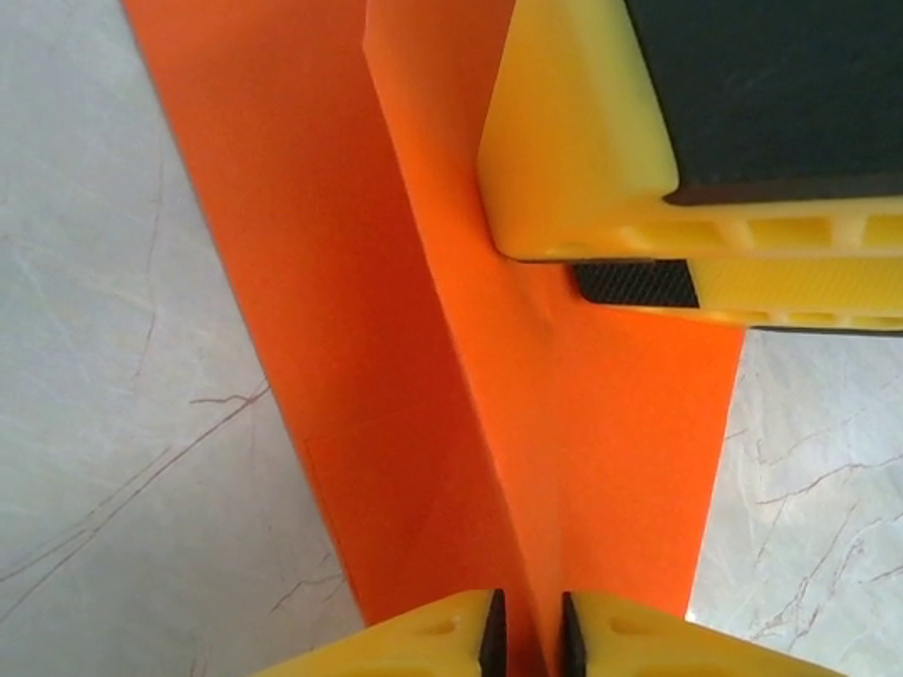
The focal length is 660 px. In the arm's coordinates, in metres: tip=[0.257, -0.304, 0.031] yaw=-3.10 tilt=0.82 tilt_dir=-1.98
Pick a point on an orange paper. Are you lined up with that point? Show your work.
Orange paper: pixel (512, 434)
Where the gripper would land, going straight down: (533, 626)
Offset right in the picture: about -0.002 m
Offset up in the picture: about 0.028 m
Picture right, in the arm's axes = (cos(yaw), sin(yaw)) = (cos(-3.10), sin(-3.10)) = (-0.999, -0.042)
Picture up, in the arm's axes = (-sin(yaw), cos(yaw)) = (0.042, -0.999)
Move = offset right * picture right + offset up * picture up = -0.002 * (-0.999, -0.042) + 0.028 * (0.042, -0.999) = (0.003, -0.028) m
New position = tip + move = (0.257, -0.304) + (0.003, -0.028) = (0.260, -0.332) m
Distance to move = sqrt(0.003^2 + (-0.028)^2) = 0.028 m
Lined up (within 0.02 m)? 0.028 >= 0.02, so no
